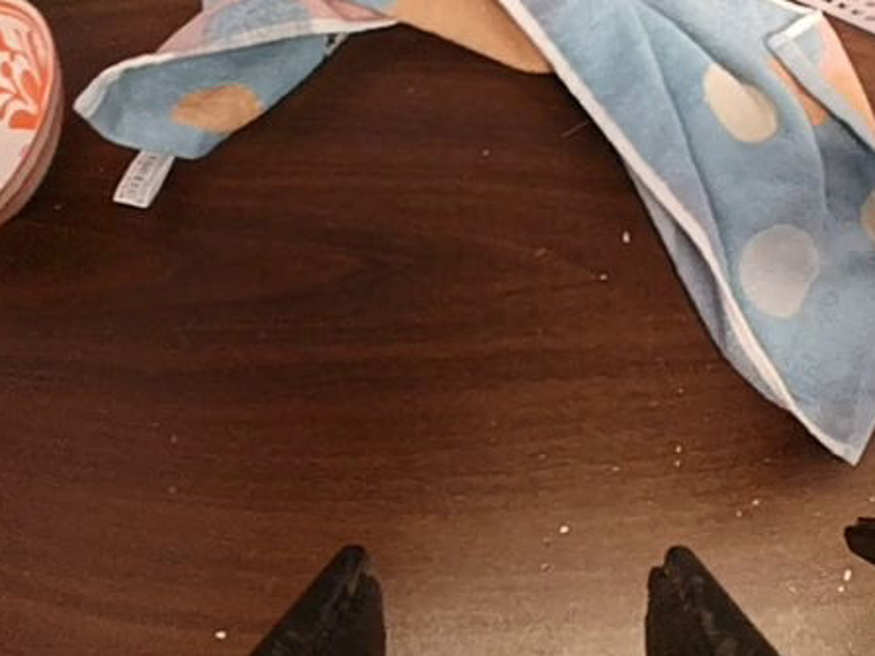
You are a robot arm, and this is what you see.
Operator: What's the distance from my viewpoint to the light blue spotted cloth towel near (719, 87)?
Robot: 0.293 meters
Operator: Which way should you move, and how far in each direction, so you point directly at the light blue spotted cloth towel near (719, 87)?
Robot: right: 0.096 meters and up: 0.030 meters
